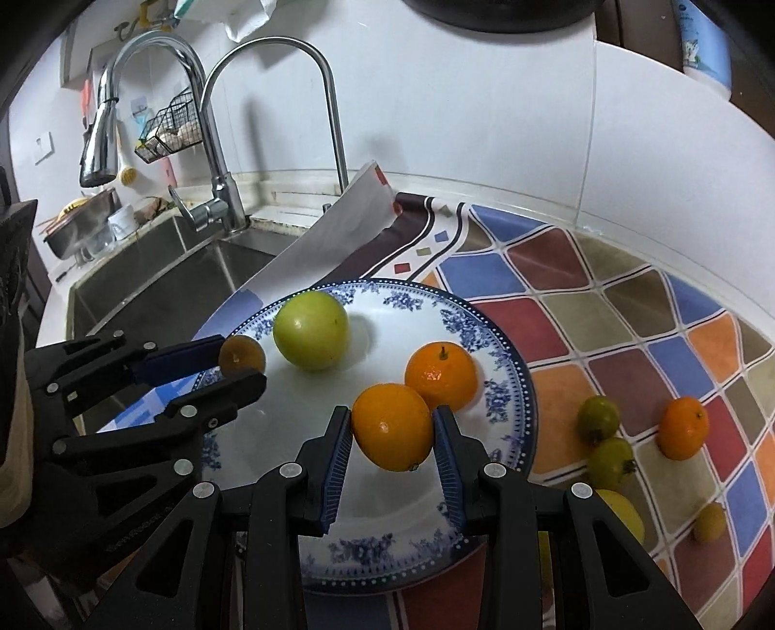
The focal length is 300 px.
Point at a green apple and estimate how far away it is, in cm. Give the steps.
Pixel: (310, 331)
Edges: (309, 291), (312, 370)
Size in the image = sqrt((312 - 309)^2 + (370 - 291)^2) = 79 px
Real size: about 4.8 cm
Depth = focal length * real size / size in the image = 300 * 4.8 / 79 = 18.2 cm
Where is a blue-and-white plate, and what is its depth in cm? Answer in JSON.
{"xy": [391, 537], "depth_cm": 11.3}
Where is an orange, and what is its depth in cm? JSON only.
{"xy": [391, 418], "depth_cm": 10.4}
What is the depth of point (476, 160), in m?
0.272
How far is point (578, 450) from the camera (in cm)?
14.0
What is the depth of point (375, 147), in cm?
32.3
